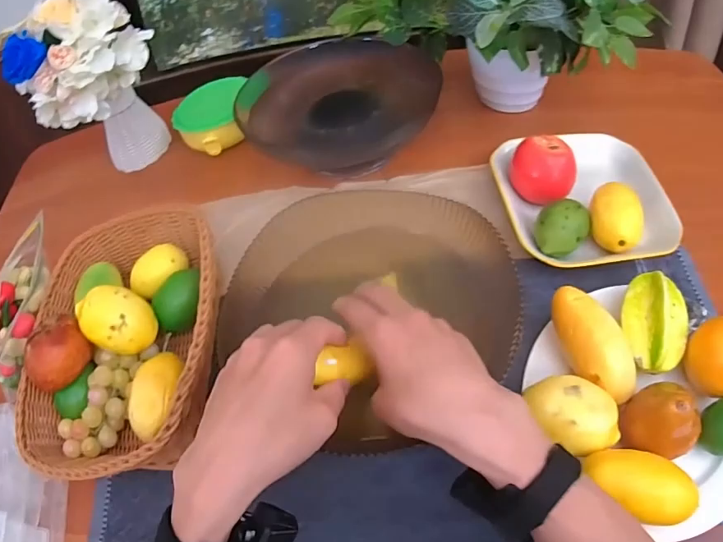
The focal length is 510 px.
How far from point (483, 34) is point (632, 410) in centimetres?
38.2

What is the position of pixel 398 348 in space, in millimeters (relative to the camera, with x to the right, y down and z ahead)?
(24, 51, 330)

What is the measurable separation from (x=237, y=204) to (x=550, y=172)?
1.234 feet

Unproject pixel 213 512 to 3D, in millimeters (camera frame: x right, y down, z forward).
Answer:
(-87, 136, 259)

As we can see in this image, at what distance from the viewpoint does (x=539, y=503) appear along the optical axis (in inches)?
10.36

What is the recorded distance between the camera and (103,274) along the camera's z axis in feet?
1.70

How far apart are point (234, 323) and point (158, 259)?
0.12 meters

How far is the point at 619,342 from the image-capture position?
1.285 ft

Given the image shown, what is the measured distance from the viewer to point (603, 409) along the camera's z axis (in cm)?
35.3

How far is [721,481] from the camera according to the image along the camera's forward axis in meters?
0.34

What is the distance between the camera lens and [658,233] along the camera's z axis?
1.594 feet

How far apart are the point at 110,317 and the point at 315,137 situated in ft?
1.05

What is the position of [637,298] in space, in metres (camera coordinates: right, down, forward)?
(0.255, 0.020, 0.421)

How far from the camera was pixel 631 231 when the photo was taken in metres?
0.47

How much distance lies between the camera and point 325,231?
483 millimetres

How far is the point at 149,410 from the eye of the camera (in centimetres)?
40.8
